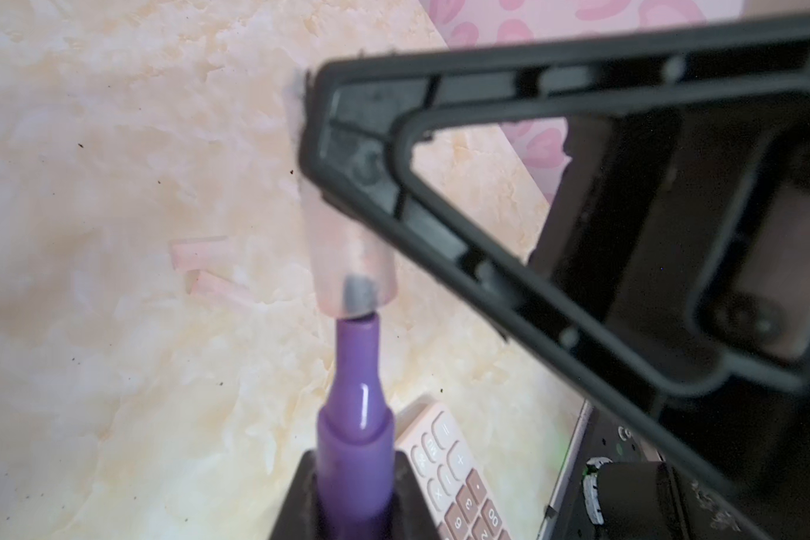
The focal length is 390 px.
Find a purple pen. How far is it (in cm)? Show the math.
Position in the image: (368, 482)
Endpoints: (316, 456), (394, 456)
Apparent size = 394 - 316 = 78 px
Real size ≈ 1.4 cm
Depth = focal length · real size / apparent size = 390 · 1.4 / 78 = 7.0 cm
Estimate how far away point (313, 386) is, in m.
0.26
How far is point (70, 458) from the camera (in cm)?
17.9
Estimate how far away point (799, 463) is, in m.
0.05
